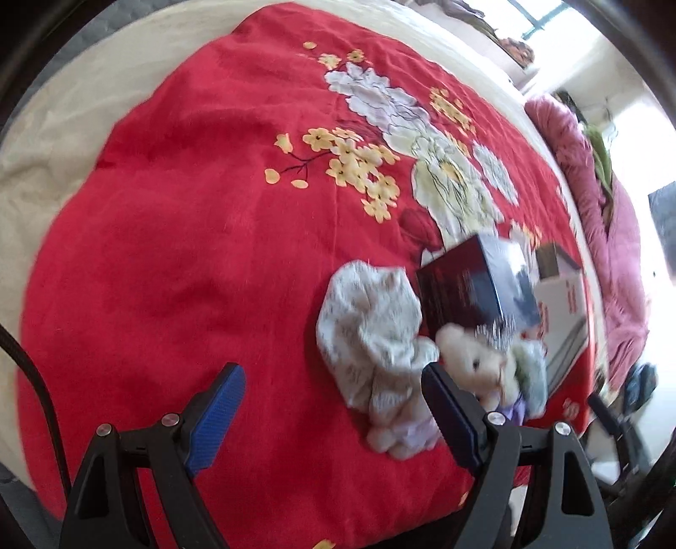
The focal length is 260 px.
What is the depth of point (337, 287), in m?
0.143
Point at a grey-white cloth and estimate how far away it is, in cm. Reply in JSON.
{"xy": [369, 343], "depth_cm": 12.7}
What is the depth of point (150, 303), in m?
0.115
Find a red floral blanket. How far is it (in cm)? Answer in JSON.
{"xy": [306, 143], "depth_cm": 18.0}
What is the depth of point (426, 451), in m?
0.165
